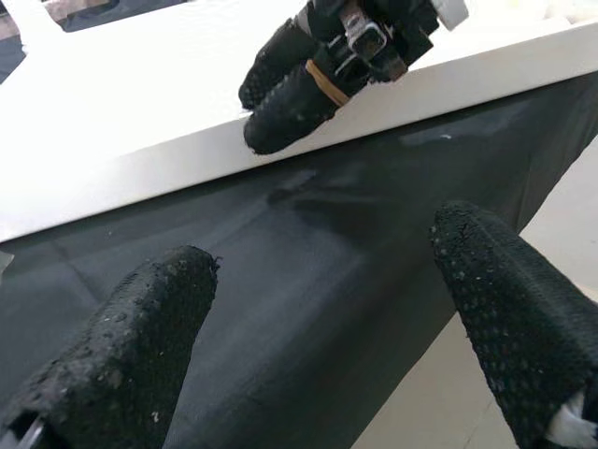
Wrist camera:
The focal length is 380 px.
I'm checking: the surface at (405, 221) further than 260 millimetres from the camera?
no
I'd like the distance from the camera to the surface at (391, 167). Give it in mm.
The surface at (391, 167) sits about 230 millimetres away.
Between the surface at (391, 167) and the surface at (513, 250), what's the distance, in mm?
They're about 161 millimetres apart.
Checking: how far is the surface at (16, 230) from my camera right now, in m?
Approximately 0.224 metres.
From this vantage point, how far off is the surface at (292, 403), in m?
Roughly 0.154 metres.
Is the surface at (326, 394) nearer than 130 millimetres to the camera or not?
no
